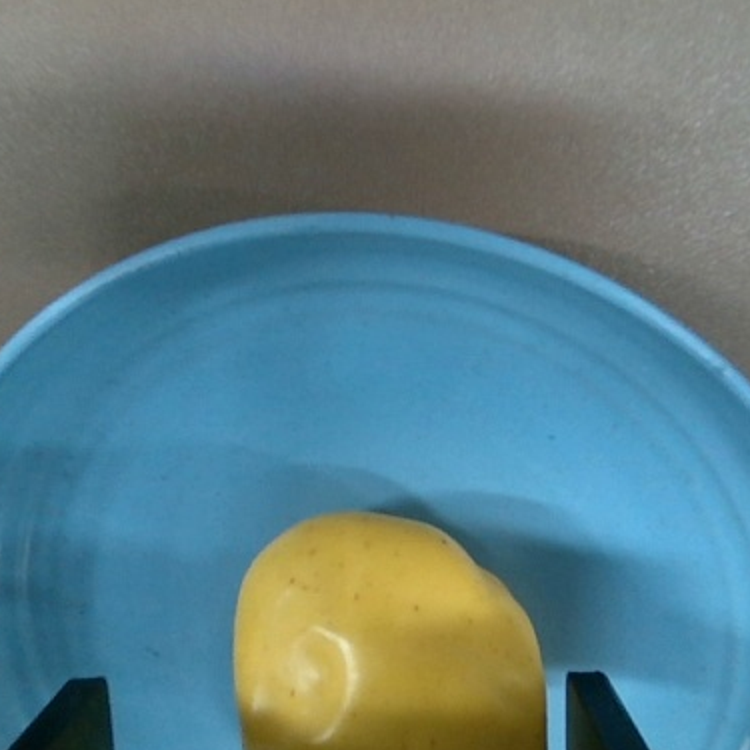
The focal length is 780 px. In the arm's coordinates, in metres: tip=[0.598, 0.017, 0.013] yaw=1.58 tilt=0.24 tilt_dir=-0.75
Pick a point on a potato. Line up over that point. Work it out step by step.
Potato: at (389, 699)
Where the gripper would land: (340, 692)
Gap right in the picture ≈ 0.014 m
Gap up in the picture ≈ 0.016 m
Picture right, in the arm's axes = (cos(yaw), sin(yaw)) = (cos(1.58), sin(1.58)) = (-0.009, 1.000)
Picture up, in the arm's axes = (-sin(yaw), cos(yaw)) = (-1.000, -0.009)
Move = gap right × picture right + gap up × picture up = 0.014 × (-0.009, 1.000) + 0.016 × (-1.000, -0.009) = (-0.016, 0.014) m
New position = tip + move = (0.598, 0.017) + (-0.016, 0.014) = (0.582, 0.031) m
Length of the move = √((-0.016)² + 0.014²) = 0.021 m
Lined up already (within 0.02 m)? 0.021 ≥ 0.02, so no
